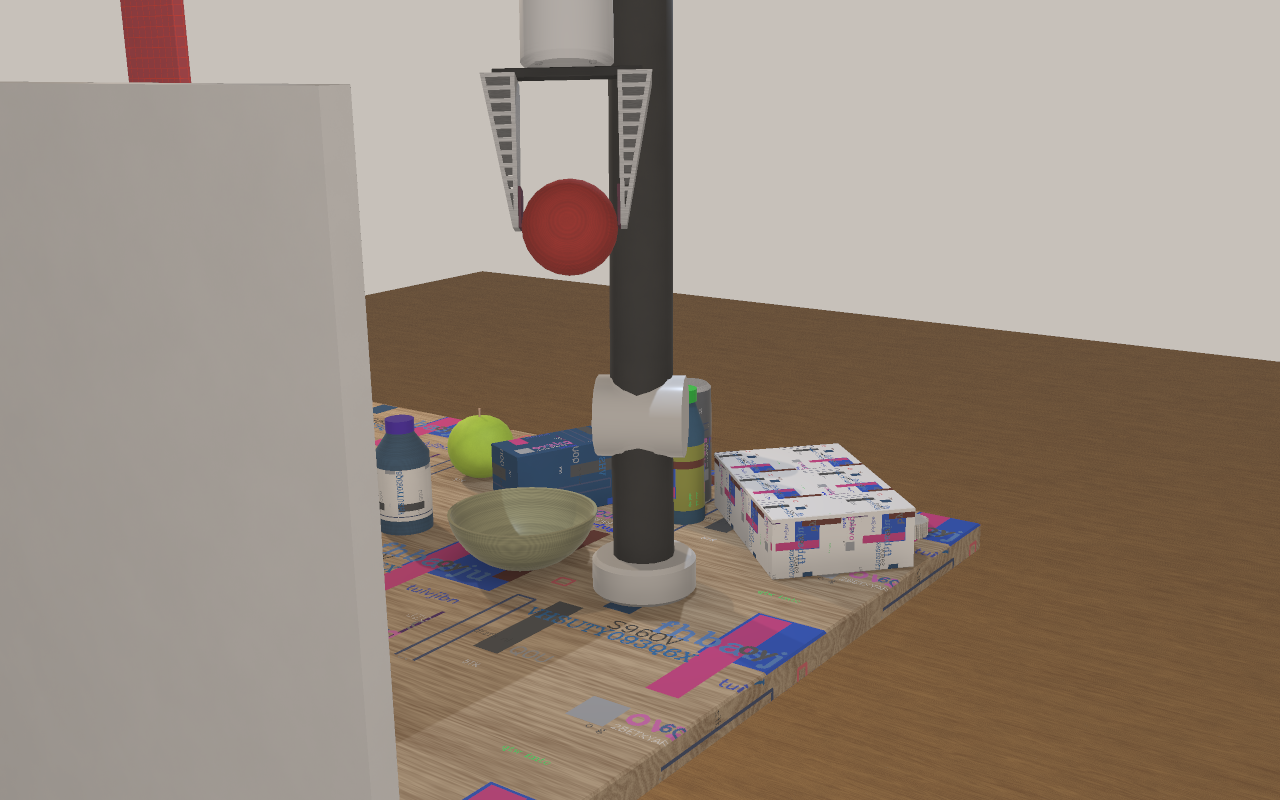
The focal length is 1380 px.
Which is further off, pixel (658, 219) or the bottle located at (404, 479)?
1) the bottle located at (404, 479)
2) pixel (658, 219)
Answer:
1
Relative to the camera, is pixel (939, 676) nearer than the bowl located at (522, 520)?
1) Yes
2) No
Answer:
2
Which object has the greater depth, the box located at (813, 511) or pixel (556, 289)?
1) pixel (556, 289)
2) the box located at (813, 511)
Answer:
1
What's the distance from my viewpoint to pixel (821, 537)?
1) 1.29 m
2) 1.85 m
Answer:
1
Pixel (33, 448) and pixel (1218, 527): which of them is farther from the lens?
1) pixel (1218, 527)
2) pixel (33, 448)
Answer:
1
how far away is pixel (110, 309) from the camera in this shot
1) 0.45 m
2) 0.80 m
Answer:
2
